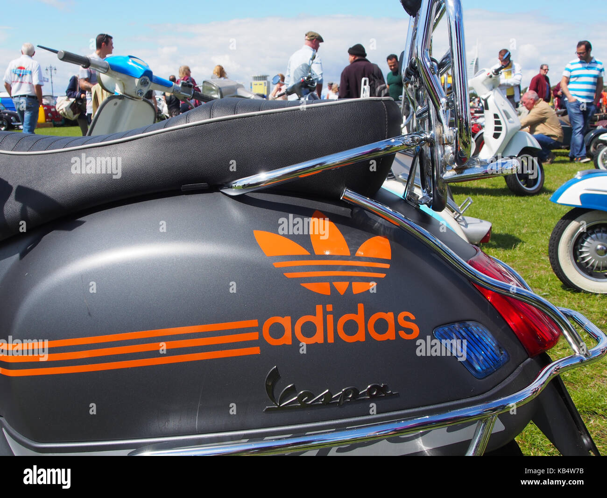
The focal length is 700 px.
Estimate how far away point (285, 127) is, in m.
1.68
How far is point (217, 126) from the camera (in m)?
1.68
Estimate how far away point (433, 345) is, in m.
1.66
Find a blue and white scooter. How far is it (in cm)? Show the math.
Location: (135, 89)
Endpoints: (38, 45), (258, 98)
Apparent size = √((258 - 38)² + (98 - 45)²) = 226 px
True size ≈ 85.0 cm
Distance from the camera = focal length × true size / apparent size = 700 × 85.0 / 226 = 263.3 cm
